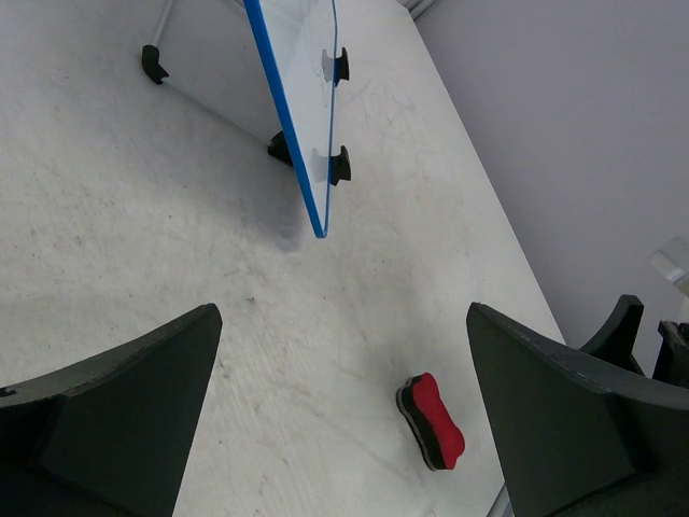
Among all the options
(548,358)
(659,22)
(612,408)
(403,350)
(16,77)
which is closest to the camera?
(612,408)

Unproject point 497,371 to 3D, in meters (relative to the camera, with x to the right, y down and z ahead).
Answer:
(0.043, 0.030, 0.122)

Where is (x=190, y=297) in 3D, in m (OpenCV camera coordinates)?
(-0.090, 0.018, 0.239)

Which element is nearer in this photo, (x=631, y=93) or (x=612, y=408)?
(x=612, y=408)

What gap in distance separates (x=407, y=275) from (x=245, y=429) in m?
0.237

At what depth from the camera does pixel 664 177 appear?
0.656 metres

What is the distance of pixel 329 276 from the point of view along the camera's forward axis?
335mm

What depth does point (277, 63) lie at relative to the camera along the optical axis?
192mm

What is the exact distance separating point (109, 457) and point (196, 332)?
0.048 metres

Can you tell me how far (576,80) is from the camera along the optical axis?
0.706 meters

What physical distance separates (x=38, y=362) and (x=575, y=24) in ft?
2.798

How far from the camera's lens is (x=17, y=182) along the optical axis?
0.196 meters

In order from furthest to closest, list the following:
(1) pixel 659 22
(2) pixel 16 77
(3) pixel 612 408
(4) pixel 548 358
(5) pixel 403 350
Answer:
(1) pixel 659 22
(5) pixel 403 350
(2) pixel 16 77
(4) pixel 548 358
(3) pixel 612 408

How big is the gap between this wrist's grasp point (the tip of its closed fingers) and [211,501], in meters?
0.131

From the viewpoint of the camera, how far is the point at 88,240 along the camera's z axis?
0.209 m

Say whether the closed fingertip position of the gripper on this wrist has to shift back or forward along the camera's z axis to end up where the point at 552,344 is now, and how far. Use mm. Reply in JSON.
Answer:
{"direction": "back", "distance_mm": 45}

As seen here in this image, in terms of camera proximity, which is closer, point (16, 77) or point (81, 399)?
point (81, 399)

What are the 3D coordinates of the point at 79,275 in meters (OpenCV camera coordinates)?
(-0.129, 0.005, 0.200)

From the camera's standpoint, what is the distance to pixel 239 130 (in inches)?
12.71

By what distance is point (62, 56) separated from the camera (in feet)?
0.779

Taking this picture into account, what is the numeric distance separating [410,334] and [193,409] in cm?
28.3

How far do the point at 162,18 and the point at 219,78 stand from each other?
53mm

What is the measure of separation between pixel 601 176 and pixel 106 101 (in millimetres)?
733

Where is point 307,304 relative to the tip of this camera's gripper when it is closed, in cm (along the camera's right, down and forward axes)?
(-2.8, 1.1, 15.5)

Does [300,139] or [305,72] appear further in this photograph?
[305,72]

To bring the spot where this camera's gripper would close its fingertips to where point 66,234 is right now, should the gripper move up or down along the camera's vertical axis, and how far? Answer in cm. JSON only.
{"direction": "up", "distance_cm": 3.2}

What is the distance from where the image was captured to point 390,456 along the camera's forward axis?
30.7 cm
